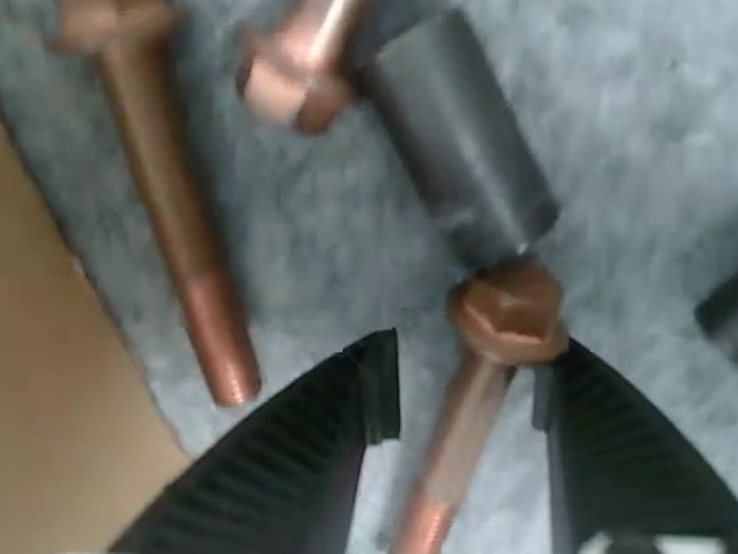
(1) Quick check: width of the dark sleeve? Answer in centimeters.
Solution: 1.7 centimetres.
(2) Estimate how far the dark sleeve @ [458, 141] lies from the copper bolt @ [461, 438] in the physical scene. Answer in centimeters.
Solution: 5.5 centimetres.
(3) Work out how long the dark sleeve is. Answer in centimeters.
Solution: 3.5 centimetres.
(4) Find the depth of the copper bolt. Answer in centimeters.
Solution: 12.3 centimetres.
